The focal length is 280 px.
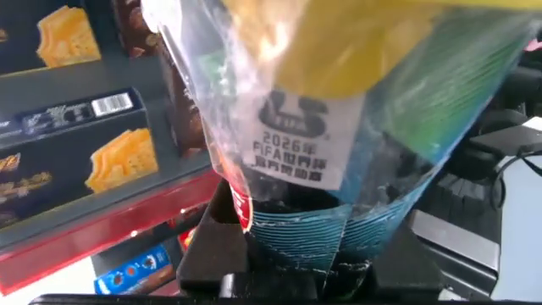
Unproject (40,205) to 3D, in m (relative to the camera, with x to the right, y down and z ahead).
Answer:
(-0.228, 0.049, 0.271)

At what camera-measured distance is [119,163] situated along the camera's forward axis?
30.1 cm

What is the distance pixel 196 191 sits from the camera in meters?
0.342

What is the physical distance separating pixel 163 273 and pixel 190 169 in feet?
1.104

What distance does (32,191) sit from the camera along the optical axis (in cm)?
26.4

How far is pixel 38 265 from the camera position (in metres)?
0.268

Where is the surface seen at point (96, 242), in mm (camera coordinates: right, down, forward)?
(-186, 92, 294)

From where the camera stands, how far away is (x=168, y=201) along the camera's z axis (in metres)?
0.325

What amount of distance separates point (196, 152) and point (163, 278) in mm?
363

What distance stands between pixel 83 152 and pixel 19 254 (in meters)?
0.108

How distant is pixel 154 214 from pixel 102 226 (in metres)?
0.053

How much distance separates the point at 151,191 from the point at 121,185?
0.103ft

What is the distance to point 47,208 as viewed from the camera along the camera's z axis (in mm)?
275

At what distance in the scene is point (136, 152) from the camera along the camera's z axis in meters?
0.308

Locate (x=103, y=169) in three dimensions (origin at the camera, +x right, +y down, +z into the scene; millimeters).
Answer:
(-178, 14, 293)

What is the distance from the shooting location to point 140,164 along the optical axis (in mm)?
313

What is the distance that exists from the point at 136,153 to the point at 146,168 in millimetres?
20

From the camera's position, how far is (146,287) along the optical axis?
0.551m
